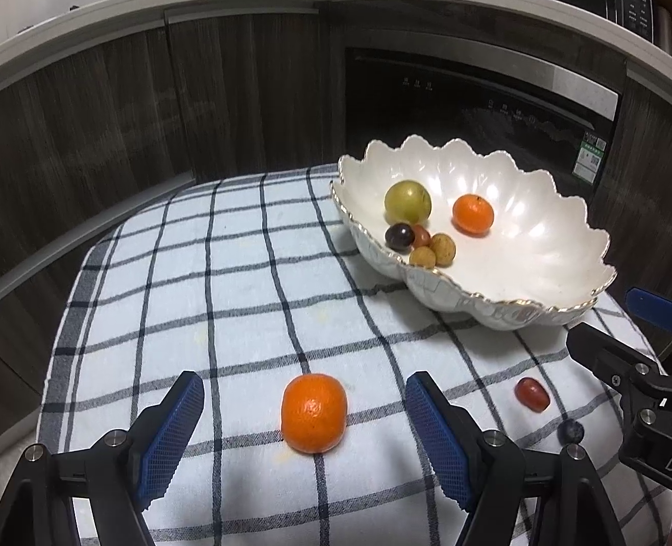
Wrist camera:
is point (377, 439) more distant from the lens than point (180, 349)
no
What's the camera's distance to point (398, 377)? Use centimetres. Digits only.
20.5
How far apart are point (305, 155) and point (124, 292) in real space, point to point? Use centimetres. Digits only.
62.7
If you measured straight from point (377, 439) to point (525, 386) with a ruler, what would you get? Use centimetres. Digits only.
11.3
